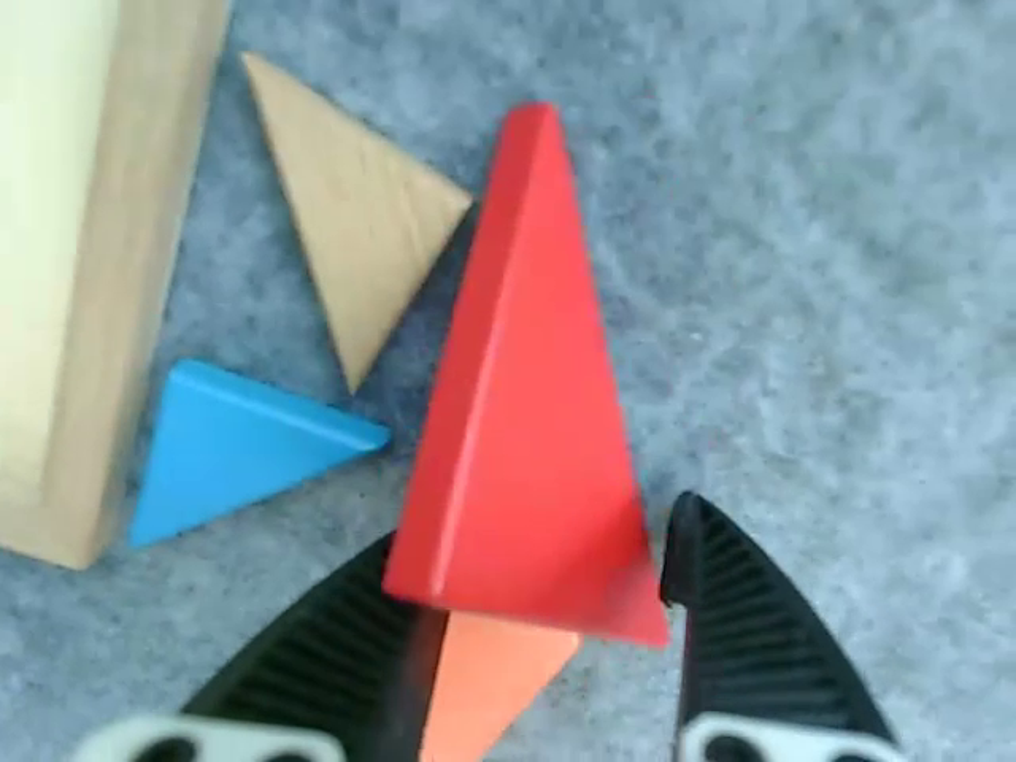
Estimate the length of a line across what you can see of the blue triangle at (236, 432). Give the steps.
Real size ≈ 2.3 cm
Endpoints: (208, 364), (263, 498)
Apparent size = sqrt((263 - 208)^2 + (498 - 364)^2) = 145 px
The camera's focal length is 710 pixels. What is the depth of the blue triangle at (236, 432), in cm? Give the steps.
Depth = focal length * real size / apparent size = 710 * 2.3 / 145 = 11.3 cm
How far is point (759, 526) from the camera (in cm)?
12.5
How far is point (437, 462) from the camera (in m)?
0.078
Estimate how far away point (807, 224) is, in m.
0.106
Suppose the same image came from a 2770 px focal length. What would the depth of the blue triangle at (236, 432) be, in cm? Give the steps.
Depth = focal length * real size / apparent size = 2770 * 2.3 / 145 = 43.9 cm
